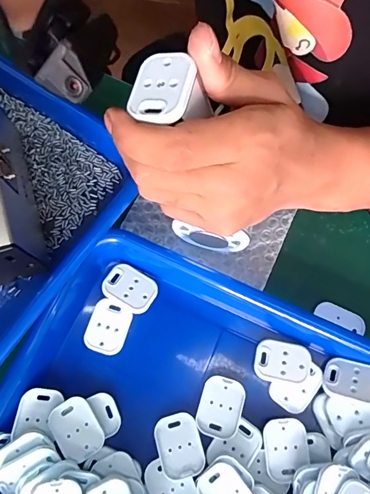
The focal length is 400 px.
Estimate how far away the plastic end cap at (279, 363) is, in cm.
29.2
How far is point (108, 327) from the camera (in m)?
0.294
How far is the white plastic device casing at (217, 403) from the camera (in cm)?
28.2
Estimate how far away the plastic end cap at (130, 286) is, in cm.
30.2
